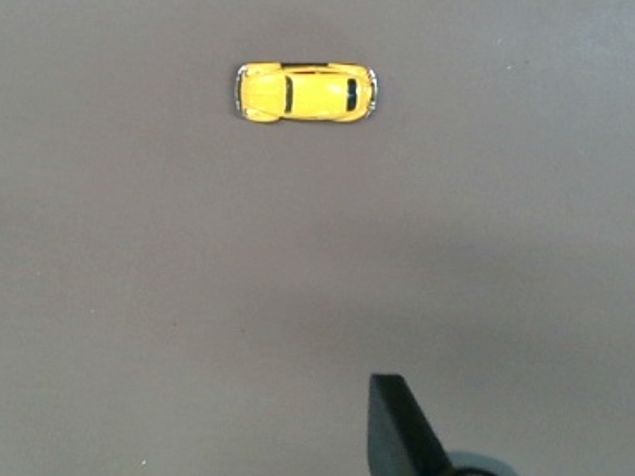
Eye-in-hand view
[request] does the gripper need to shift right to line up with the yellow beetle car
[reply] Yes
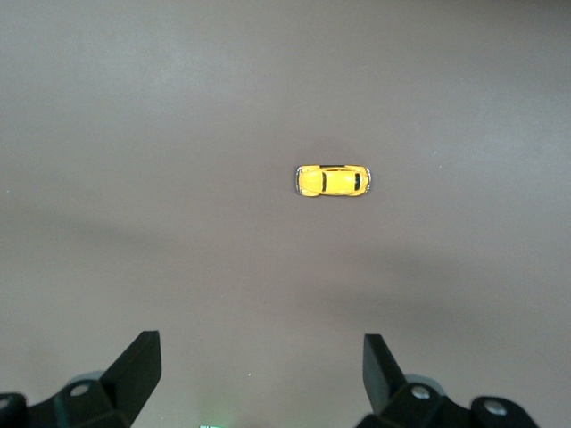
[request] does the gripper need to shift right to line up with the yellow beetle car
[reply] Yes
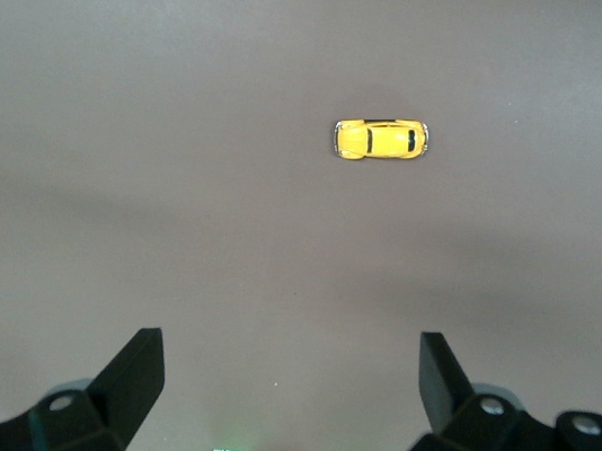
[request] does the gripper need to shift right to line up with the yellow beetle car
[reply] Yes
